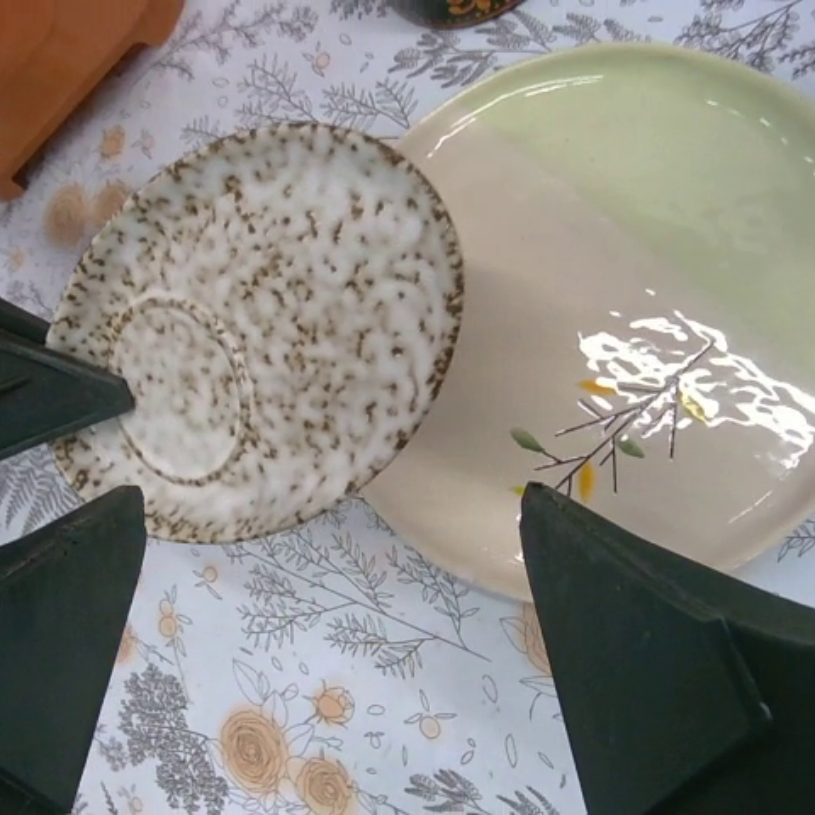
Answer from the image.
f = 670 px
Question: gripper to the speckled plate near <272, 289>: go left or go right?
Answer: Left.

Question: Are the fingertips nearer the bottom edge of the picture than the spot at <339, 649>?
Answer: No.

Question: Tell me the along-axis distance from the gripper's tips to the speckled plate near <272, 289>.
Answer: 7.3 centimeters.

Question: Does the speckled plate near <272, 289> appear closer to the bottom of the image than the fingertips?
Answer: No.

